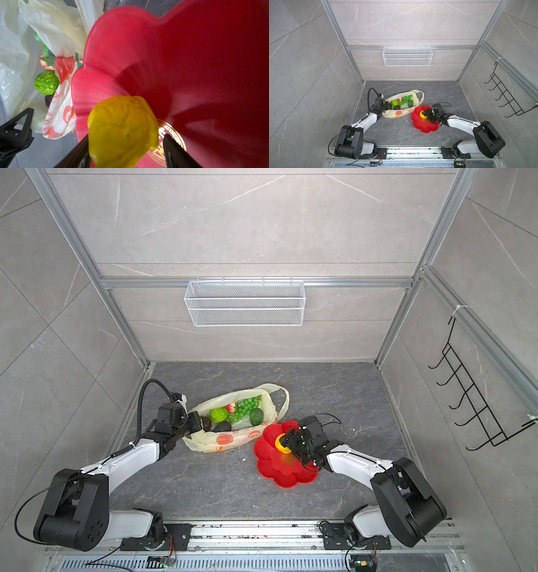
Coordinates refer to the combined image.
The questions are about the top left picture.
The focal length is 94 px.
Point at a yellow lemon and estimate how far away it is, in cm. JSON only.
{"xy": [122, 131], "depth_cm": 7.6}
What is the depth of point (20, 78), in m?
0.213
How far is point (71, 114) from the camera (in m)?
0.171
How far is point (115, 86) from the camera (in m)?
0.121
